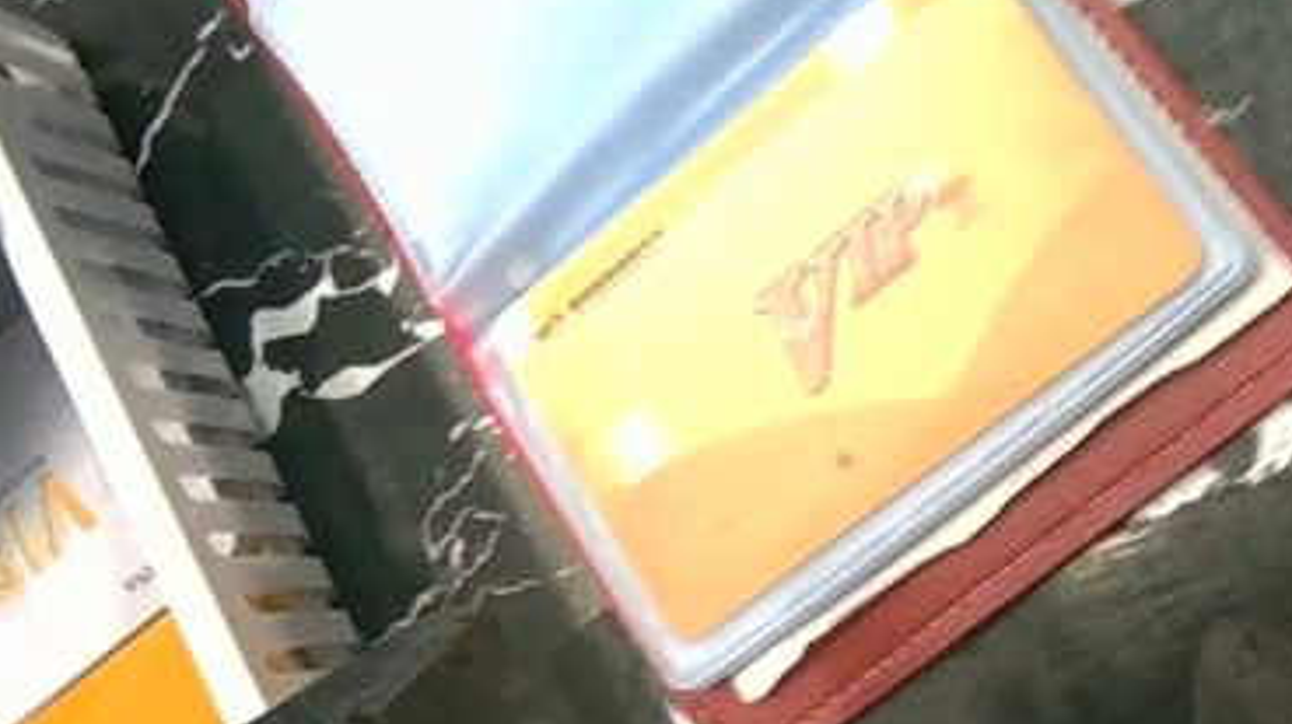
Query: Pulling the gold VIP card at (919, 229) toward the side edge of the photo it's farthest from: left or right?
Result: left
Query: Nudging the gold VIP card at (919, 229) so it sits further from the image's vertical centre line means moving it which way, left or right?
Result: right
